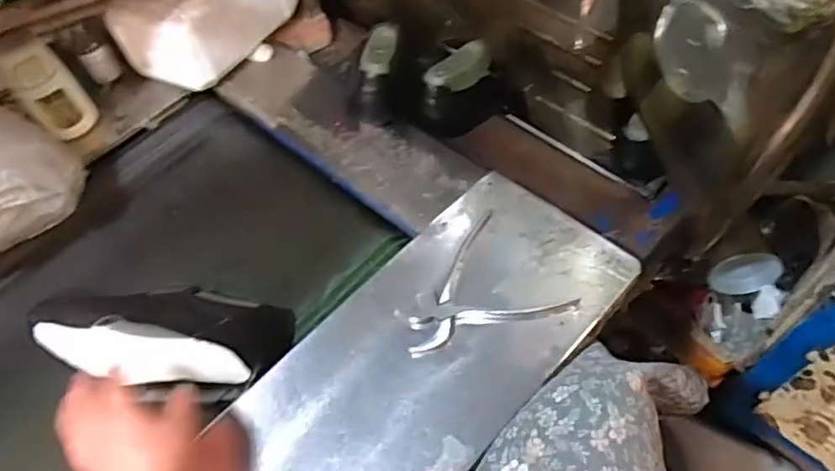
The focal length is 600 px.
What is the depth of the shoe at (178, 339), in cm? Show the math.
Edge pixels: (31, 336), (295, 336)
True size across the line of sight: about 29.0 cm
Size in the image = 295 - 31 = 264 px
Distance = focal length * true size / size in the image = 600 * 29.0 / 264 = 65.9 cm
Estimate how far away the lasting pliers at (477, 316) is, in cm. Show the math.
Edge pixels: (408, 350), (579, 299)
True size across the line of sight: about 20.5 cm
Size in the image = sqrt((579 - 408)^2 + (350 - 299)^2) = 178 px
Distance = focal length * true size / size in the image = 600 * 20.5 / 178 = 69.1 cm
